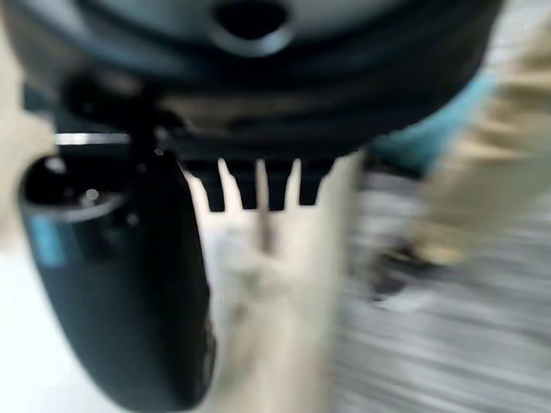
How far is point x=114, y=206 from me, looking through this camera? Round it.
7cm
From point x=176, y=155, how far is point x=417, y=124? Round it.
7cm
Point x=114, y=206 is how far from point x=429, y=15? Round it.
8cm
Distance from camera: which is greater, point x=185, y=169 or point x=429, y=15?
point x=185, y=169
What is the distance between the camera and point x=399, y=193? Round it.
81cm
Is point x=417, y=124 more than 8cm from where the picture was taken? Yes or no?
no
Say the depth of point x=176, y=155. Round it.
8cm
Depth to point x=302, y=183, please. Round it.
11cm
